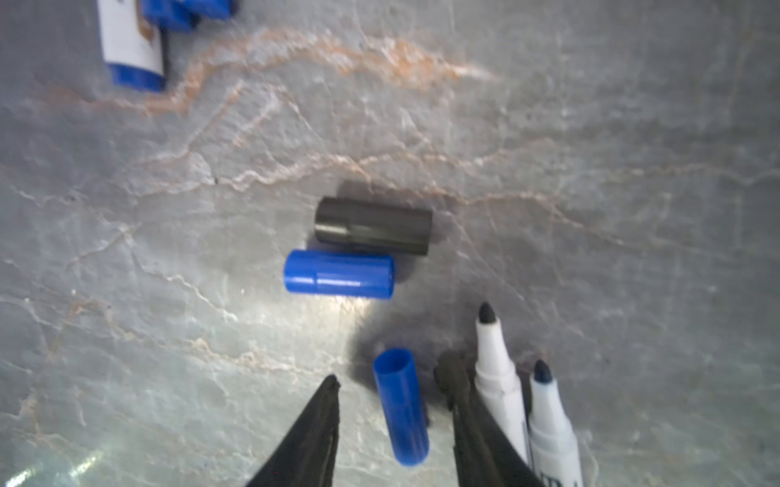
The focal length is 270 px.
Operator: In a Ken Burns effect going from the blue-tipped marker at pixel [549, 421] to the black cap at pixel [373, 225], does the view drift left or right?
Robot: left
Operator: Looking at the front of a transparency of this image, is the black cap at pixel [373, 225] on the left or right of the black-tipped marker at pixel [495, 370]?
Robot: left
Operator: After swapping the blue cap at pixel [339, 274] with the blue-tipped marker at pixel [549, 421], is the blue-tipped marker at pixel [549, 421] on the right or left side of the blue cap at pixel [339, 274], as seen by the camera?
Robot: left
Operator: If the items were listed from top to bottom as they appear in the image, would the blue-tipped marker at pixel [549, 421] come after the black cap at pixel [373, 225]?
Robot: yes
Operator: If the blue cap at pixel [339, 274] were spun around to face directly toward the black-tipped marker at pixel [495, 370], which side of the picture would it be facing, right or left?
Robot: right
